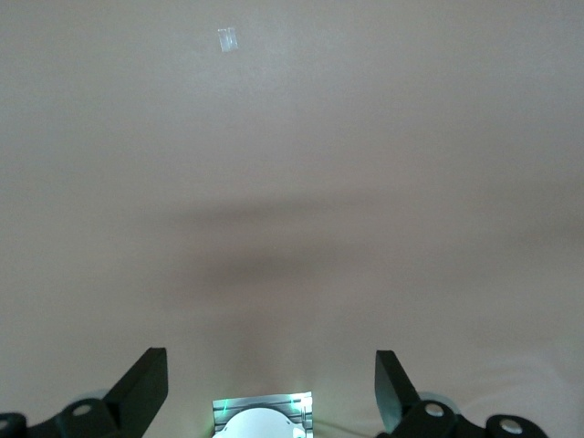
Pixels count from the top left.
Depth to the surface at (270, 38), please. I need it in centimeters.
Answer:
I'd estimate 51.7 centimeters.
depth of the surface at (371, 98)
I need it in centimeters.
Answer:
Estimated at 55.2 centimeters.
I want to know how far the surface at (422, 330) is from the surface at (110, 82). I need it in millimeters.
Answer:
Around 688 millimeters, point to point.
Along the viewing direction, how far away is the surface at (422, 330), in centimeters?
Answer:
The camera is 68.6 centimeters from the surface at (422, 330).
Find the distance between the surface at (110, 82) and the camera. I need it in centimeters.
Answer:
It's about 51.7 centimeters away.
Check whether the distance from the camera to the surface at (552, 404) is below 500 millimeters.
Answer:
Nope.
